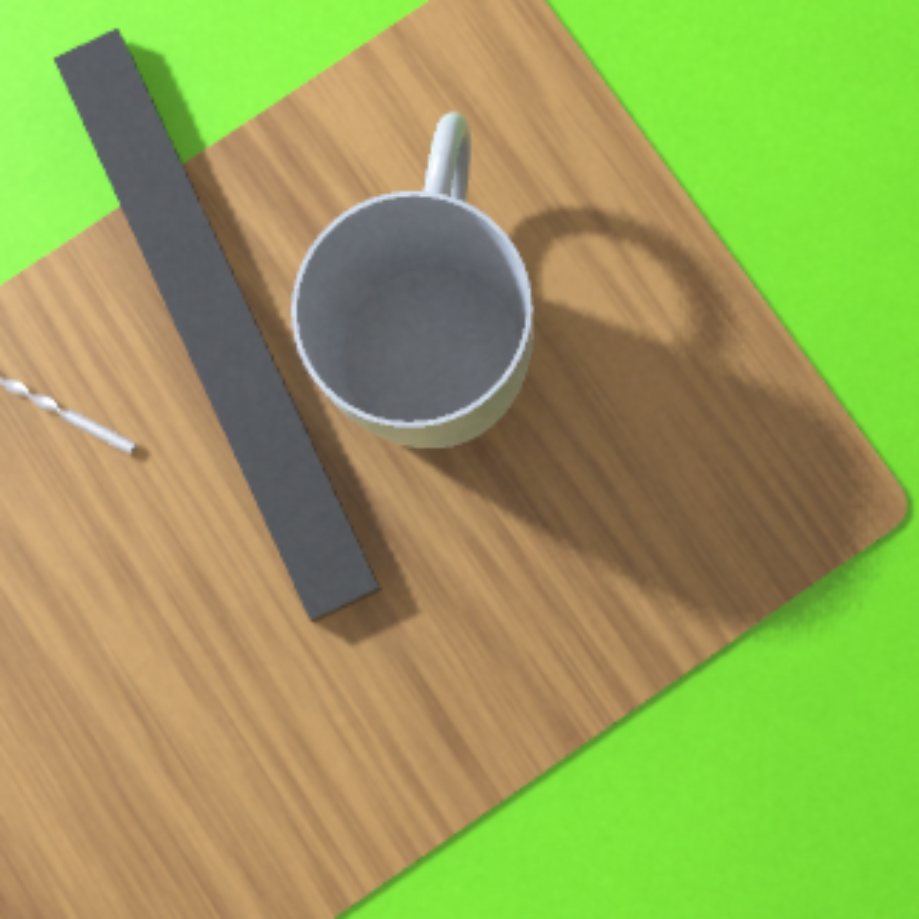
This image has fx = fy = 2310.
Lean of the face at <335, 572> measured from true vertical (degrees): 90 deg
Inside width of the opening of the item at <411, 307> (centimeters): 8.1 cm
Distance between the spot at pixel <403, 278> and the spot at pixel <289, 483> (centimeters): 9.2 cm
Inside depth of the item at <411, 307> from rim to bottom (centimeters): 9.1 cm
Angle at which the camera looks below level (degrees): 81 deg
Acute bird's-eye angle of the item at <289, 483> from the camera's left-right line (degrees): 64 deg
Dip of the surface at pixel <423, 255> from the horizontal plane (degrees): 83 deg
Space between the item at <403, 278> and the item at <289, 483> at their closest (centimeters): 1.8 cm
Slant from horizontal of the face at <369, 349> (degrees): 0 deg
